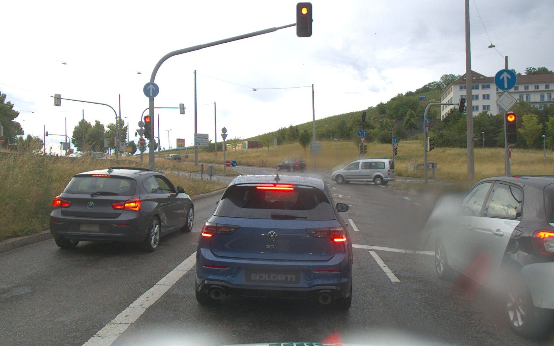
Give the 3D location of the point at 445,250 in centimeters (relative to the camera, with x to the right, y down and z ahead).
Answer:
(249, 117, 709)

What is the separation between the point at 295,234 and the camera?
4.65 metres

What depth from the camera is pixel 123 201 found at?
7858 mm

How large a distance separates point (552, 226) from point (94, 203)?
6634mm

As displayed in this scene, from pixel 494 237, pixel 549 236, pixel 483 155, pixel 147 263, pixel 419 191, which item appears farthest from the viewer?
pixel 483 155

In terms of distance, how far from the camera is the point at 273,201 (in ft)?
16.2

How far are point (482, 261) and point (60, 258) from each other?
6.42 m

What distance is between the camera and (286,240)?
4.65 metres

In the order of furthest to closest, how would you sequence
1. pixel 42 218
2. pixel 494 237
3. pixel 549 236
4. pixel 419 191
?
1. pixel 419 191
2. pixel 42 218
3. pixel 494 237
4. pixel 549 236

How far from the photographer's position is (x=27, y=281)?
6107 millimetres

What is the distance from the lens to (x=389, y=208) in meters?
18.8

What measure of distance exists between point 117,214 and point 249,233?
156 inches

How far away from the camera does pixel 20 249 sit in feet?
27.0

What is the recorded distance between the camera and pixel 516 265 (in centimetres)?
483

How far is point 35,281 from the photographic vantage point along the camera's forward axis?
20.3ft

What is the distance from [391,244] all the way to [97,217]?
19.9ft

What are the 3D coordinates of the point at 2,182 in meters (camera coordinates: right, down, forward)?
(-5.74, 0.23, 9.59)

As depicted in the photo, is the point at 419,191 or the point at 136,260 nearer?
the point at 136,260

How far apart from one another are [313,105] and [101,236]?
61525mm

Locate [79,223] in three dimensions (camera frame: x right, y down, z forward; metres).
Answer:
(-3.37, 0.84, 7.78)

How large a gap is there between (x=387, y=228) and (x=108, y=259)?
798 cm

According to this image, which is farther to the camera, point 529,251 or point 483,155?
point 483,155

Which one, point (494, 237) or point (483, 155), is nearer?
point (494, 237)
